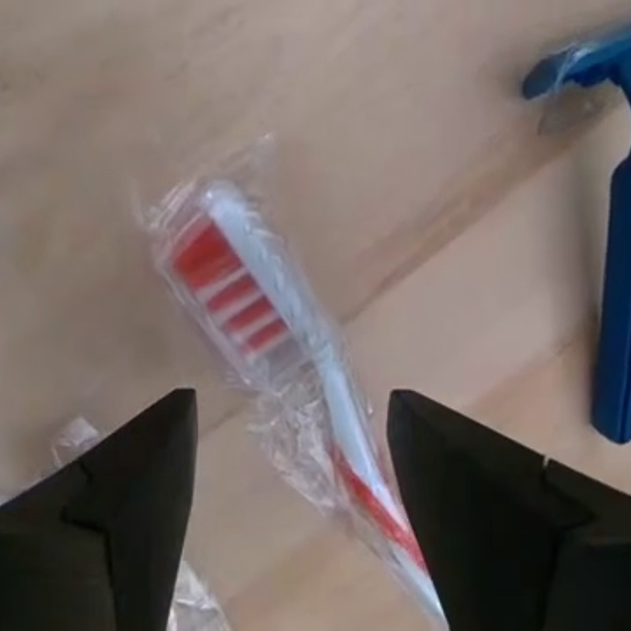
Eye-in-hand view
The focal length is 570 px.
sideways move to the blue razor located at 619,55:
Right by 68mm
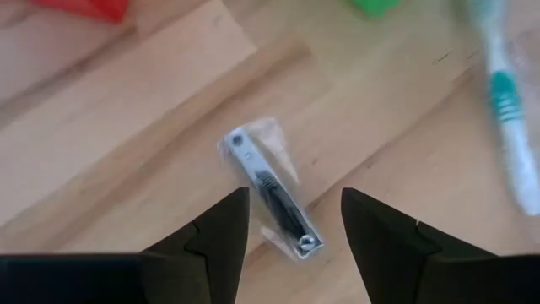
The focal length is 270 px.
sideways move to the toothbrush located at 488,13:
Right by 138mm
